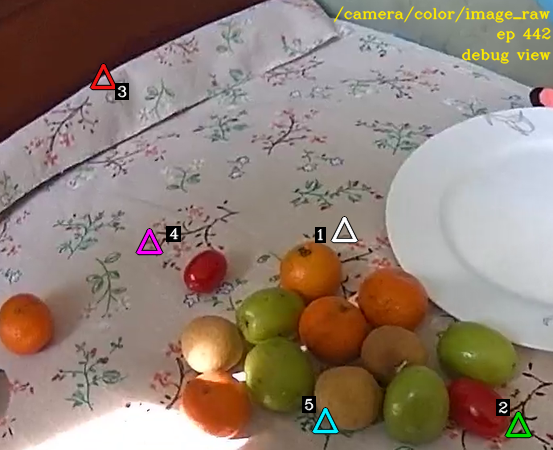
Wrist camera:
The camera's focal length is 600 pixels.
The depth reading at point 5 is 25.5 centimetres.
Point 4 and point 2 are 23.5 centimetres apart.
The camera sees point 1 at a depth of 34.7 centimetres.
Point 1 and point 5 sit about 12.6 centimetres from each other.
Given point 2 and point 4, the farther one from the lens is point 4.
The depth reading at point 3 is 47.8 centimetres.
